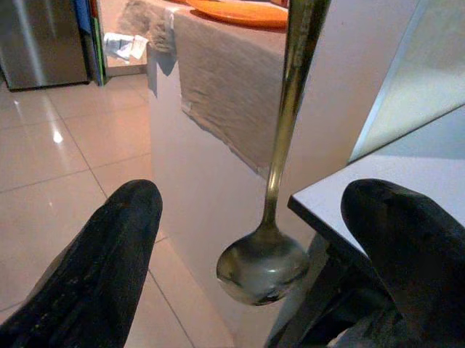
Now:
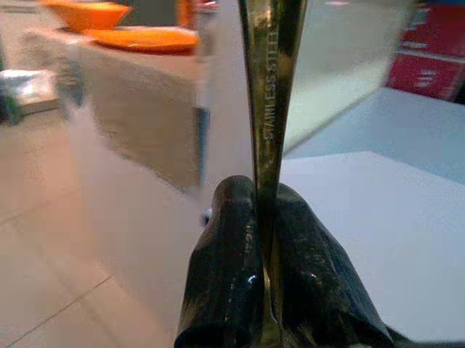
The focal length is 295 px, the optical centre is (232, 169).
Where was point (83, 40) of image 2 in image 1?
[184, 9]
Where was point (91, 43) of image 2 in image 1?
[191, 13]
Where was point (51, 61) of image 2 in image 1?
[150, 27]
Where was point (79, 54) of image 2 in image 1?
[177, 23]
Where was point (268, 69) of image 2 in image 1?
moved
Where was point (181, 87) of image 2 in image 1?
[277, 64]
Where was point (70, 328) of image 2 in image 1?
hidden
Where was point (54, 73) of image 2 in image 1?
[150, 39]
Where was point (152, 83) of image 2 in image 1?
[247, 57]
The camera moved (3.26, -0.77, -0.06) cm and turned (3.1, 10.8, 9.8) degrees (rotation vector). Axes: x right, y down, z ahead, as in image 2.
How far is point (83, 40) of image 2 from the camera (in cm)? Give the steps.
Match in image 1: (184, 9)
Lens distortion: small
Corrected for the turn = (184, 9) rotated by (-3.1, -10.8, -9.8) degrees = (100, 36)
Parallax in x = 100 - 83 = 17 px
Pixels from centre = 100 - 232 = -132 px
Depth = (focal length * move right - pixels from centre * move ahead) / parallax = (295 * 3.26 - (-132) * (-0.06)) / 17 = (961.7 - 7.92) / 17 = 953.78 / 17 = 56.1 cm
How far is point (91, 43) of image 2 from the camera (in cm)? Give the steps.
Match in image 1: (191, 13)
Lens distortion: small
Corrected for the turn = (191, 13) rotated by (-3.1, -10.8, -9.8) degrees = (108, 39)
Parallax in x = 108 - 91 = 17 px
Pixels from centre = 108 - 232 = -124 px
Depth = (focal length * move right - pixels from centre * move ahead) / parallax = (295 * 3.26 - (-124) * (-0.06)) / 17 = (961.7 - 7.44) / 17 = 954.26 / 17 = 56.1 cm
